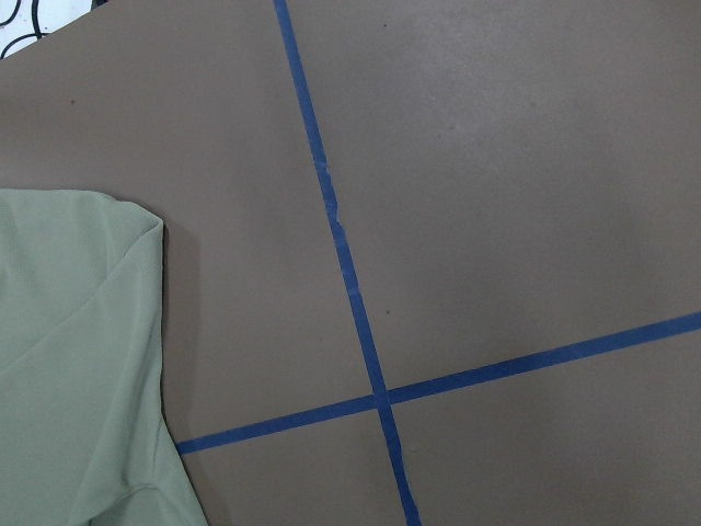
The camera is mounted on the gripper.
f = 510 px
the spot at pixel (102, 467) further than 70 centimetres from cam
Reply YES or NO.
NO.
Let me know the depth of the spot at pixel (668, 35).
Approximately 32.6 centimetres.
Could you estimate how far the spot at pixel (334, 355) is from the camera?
Approximately 36.8 centimetres.
